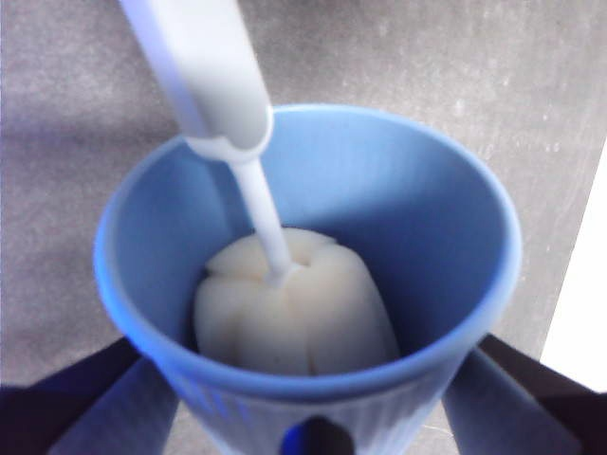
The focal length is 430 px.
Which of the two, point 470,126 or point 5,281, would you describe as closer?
point 5,281

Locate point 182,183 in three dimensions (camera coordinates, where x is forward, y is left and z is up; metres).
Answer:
(0.101, 0.030, 0.010)

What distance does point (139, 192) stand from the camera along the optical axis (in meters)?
0.09

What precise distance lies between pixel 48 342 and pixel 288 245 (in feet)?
0.36

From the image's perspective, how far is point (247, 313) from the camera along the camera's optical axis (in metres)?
0.10

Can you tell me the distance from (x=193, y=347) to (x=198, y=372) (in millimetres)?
47

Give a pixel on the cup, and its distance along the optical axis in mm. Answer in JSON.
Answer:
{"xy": [474, 209], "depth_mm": 94}

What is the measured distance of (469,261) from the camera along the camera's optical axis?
9.4 cm

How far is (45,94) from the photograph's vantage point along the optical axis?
136 mm

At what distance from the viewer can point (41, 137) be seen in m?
0.14

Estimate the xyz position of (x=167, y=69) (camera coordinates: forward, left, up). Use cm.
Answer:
(7.5, 2.5, 2.8)

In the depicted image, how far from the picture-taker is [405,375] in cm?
6.3

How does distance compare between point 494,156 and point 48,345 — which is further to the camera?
point 494,156

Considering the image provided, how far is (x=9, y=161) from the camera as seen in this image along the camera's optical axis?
0.13 meters

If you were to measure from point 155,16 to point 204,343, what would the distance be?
6.9 cm

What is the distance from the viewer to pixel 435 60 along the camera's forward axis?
0.27 metres

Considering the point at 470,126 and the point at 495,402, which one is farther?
the point at 470,126
